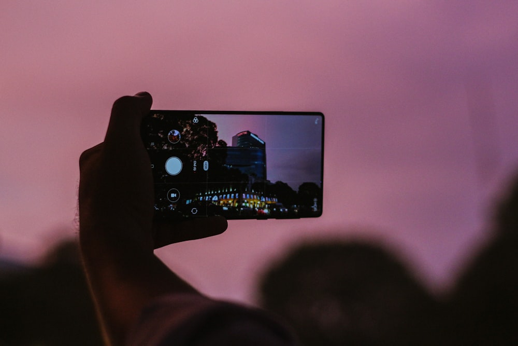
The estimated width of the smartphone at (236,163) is 3 in.
